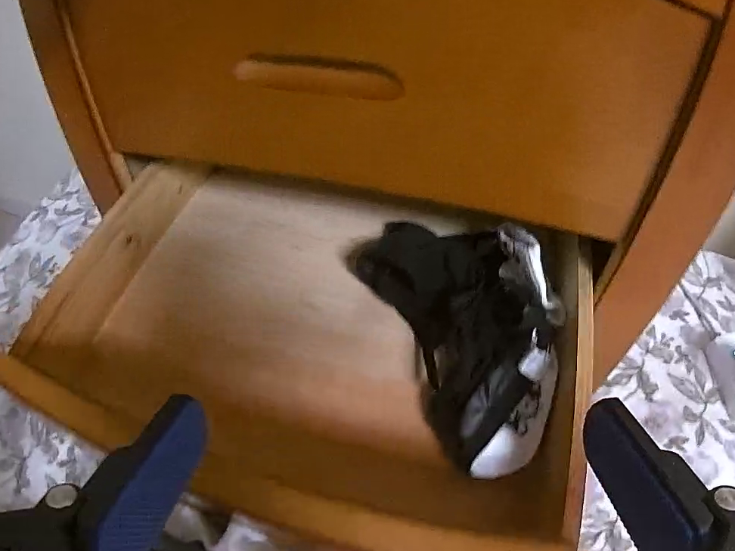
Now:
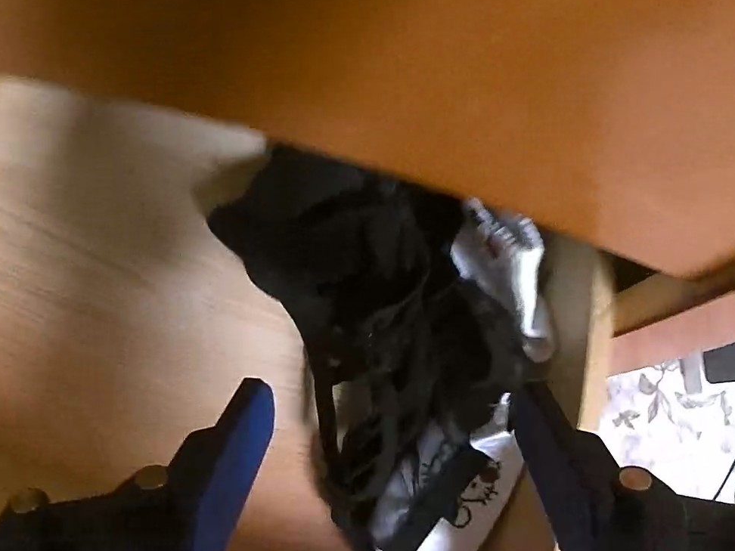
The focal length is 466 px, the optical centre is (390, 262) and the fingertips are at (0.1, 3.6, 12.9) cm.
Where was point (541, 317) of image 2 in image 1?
[554, 298]
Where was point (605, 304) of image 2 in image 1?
[587, 287]
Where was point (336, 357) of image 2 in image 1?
[435, 332]
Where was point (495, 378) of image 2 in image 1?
[528, 327]
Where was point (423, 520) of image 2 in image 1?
[493, 423]
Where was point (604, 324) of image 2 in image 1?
[589, 299]
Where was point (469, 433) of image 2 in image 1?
[518, 364]
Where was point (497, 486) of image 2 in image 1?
[541, 403]
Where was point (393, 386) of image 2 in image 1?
[469, 340]
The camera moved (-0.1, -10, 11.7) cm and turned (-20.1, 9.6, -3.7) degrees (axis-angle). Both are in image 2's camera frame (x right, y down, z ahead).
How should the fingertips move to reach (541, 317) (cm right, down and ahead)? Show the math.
In image 1: (554, 298)
Lens distortion: small
With the camera's turn undone = (554, 298) rotated by (20.1, -9.6, 3.7) degrees = (476, 141)
Parallax in y = 141 - 317 = -176 px
Pixels from centre = 141 - 262 = -121 px
Depth = (focal length · move down - pixels from centre · move ahead) / parallax = (466 · (-10) - (-121) · 11.7) / (-176) = (-4660 - (-1415.7)) / (-176) = -3244.3 / (-176) = 18.4 cm
Right of the camera ≈ 6.2 cm
Down from the camera ≈ 2.3 cm
From the fingertips = (right, down, depth) - fingertips = (6.2, 2.3, 18.4) - (0.1, 3.6, 12.9) = (6.1, -1.3, 5.5) cm
Between the fingers? no
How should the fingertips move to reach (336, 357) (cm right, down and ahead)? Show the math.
In image 1: (435, 332)
Lens distortion: small
With the camera's turn undone = (435, 332) rotated by (20.1, -9.6, 3.7) degrees = (357, 167)
Parallax in y = 167 - 357 = -190 px
Pixels from centre = 167 - 262 = -95 px
Depth = (focal length · move down - pixels from centre · move ahead) / parallax = (466 · (-10) - (-95) · 11.7) / (-190) = (-4660 - (-1111.5)) / (-190) = -3548.5 / (-190) = 18.7 cm
Right of the camera = (x - centre x) · depth / focal length = (336 - 390) · 18.7 / 466 = -2.2 cm
Down from the camera = (y - centre y) · depth / focal length = (357 - 262) · 18.7 / 466 = 3.8 cm
From the fingertips = (right, down, depth) - fingertips = (-2.2, 3.8, 18.7) - (0.1, 3.6, 12.9) = (-2.3, 0.2, 5.8) cm
Between the fingers? no
